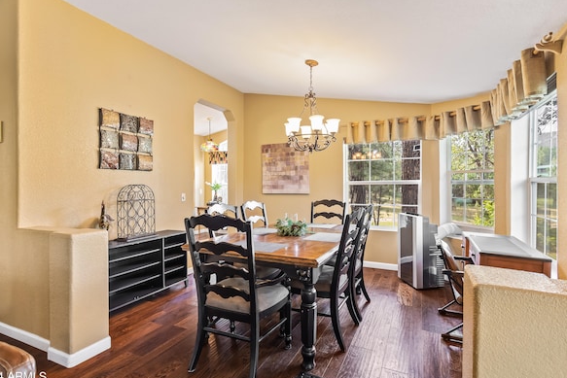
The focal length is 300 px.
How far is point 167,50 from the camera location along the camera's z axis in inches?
139

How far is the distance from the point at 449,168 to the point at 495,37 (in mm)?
2154

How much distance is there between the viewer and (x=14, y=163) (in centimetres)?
239

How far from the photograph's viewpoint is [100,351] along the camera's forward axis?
226 cm

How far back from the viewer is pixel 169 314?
2964 mm

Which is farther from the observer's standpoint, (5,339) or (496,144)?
(496,144)

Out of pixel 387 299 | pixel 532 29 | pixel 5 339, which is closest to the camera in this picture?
pixel 532 29

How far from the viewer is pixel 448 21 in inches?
83.6

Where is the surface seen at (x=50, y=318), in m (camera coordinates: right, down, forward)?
(-1.69, 0.94, 2.21)

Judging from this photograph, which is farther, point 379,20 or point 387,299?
point 387,299

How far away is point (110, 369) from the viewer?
2.07 meters

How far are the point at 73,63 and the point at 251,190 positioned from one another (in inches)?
116

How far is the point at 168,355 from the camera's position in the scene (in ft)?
7.37

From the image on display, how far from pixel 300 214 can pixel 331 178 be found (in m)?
0.76

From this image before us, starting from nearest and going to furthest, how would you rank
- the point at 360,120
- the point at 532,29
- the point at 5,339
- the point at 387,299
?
the point at 532,29, the point at 5,339, the point at 387,299, the point at 360,120

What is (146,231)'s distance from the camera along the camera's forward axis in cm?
345

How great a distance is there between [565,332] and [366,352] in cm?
154

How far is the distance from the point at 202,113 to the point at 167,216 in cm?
331

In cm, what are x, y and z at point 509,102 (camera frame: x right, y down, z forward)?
(192, -74, 253)

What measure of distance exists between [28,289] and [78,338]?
656 mm

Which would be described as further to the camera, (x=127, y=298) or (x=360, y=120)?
(x=360, y=120)

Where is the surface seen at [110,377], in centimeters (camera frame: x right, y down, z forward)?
(-113, 123, 199)

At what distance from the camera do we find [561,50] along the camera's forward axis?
1.91 meters
